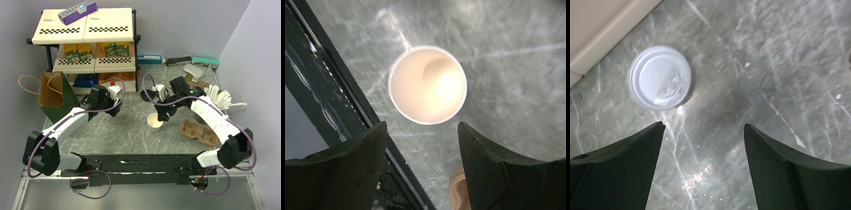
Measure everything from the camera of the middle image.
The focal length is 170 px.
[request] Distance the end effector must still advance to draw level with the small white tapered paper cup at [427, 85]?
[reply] about 0.135 meters
